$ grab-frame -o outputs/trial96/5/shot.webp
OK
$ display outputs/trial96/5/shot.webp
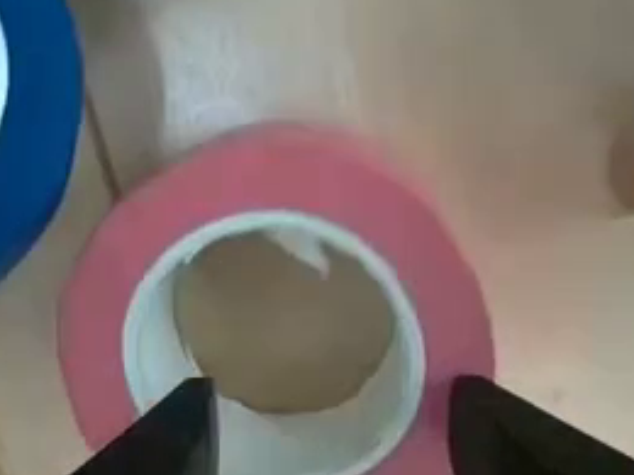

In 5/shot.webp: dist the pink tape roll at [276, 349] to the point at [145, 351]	0.025 metres
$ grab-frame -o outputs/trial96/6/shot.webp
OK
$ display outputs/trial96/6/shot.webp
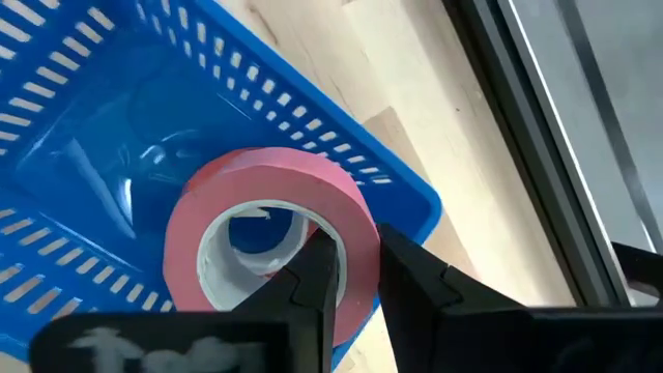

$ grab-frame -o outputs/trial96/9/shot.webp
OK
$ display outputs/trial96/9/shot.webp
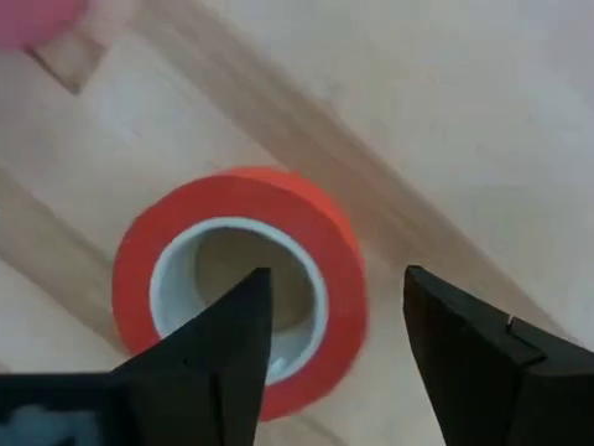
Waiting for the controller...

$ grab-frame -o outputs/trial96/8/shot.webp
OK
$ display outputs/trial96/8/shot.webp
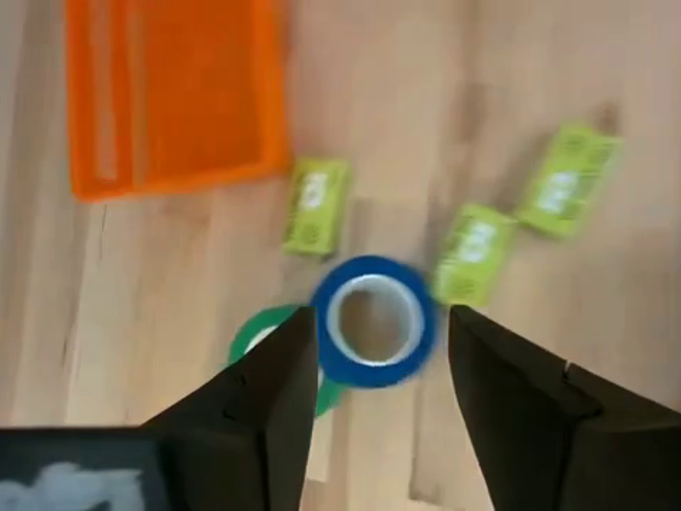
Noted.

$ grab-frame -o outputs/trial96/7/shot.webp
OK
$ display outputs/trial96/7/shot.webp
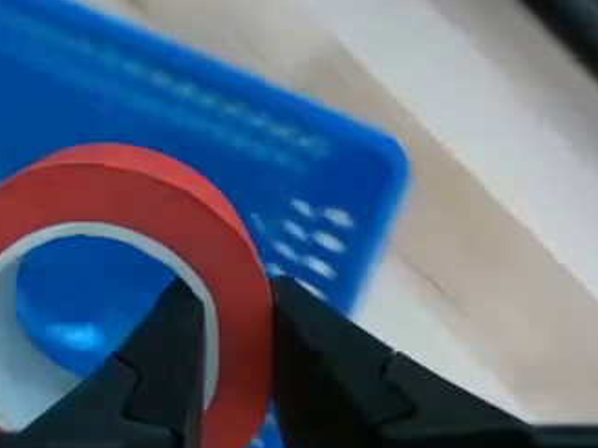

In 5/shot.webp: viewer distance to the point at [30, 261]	0.136 metres
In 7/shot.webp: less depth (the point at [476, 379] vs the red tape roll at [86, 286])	The red tape roll at [86, 286]
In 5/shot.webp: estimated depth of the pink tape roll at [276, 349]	0.136 metres
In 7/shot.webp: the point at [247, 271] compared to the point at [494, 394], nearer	The point at [247, 271]
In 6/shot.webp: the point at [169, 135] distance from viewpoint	0.177 metres
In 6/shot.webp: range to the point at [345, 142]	0.168 metres
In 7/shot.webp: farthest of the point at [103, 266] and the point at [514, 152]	The point at [514, 152]
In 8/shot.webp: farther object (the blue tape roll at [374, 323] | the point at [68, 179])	The point at [68, 179]
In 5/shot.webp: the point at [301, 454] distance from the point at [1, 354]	0.058 metres
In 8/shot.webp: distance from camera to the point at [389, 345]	0.245 metres
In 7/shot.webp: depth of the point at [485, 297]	0.223 metres
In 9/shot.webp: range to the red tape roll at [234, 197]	0.097 metres
